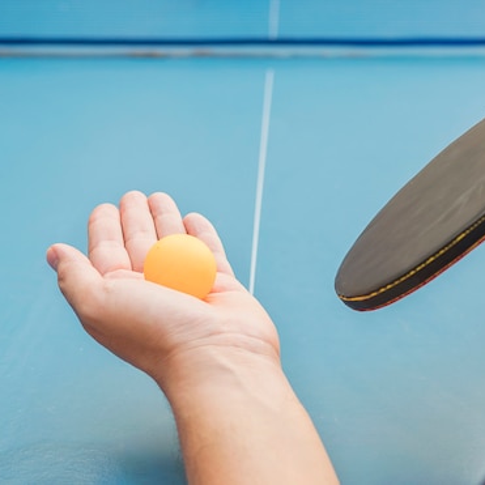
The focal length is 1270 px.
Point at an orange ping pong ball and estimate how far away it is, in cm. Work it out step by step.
Position in the image: (181, 264)
Opposite edges: (147, 252), (213, 276)
Size in the image = √((213 - 147)² + (276 - 252)²) = 70 px
Physical size ≈ 4.0 cm
Distance = focal length × physical size / size in the image = 1270 × 4.0 / 70 = 72.6 cm
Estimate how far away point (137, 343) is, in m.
0.649
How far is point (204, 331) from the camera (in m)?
0.639
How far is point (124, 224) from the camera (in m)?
0.782
